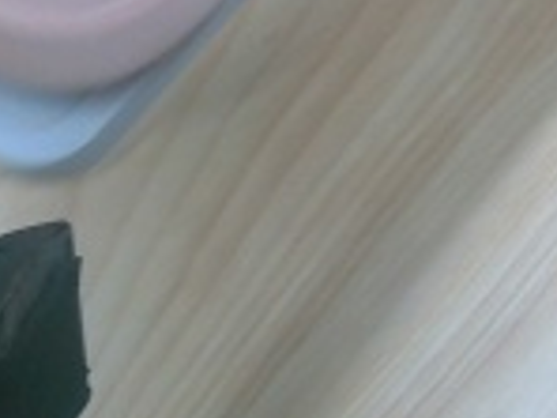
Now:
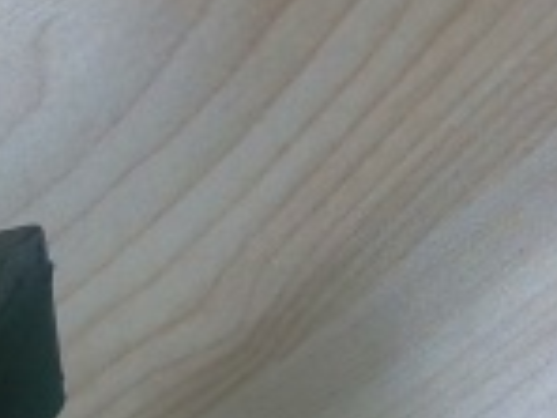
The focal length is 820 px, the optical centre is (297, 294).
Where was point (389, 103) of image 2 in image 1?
[125, 384]
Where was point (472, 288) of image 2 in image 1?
out of view
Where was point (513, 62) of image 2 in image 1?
[228, 325]
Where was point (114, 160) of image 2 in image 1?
out of view
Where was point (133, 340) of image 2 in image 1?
out of view
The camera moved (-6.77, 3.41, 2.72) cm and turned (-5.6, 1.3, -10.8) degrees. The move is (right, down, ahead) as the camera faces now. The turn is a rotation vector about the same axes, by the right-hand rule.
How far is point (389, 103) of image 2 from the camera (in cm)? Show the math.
Match in image 1: (125, 384)
Lens distortion: small
Without the rotation = (125, 384) rotated by (5.6, -1.3, 10.8) degrees = (100, 269)
Disparity in x = 100 − 389 = -289 px
Pixels from centre = 100 − 297 = -197 px
Depth = (focal length × move right − pixels from centre × move ahead) ÷ disparity = (820 × (-6.77) − (-197) × 2.72) ÷ (-289) = (-5551.4 − (-535.84)) ÷ (-289) = -5015.56 ÷ (-289) = 17.4 cm
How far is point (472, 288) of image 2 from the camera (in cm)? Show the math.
Match in image 1: out of view, so can't triangulate
Depth ≈ 17.2 cm
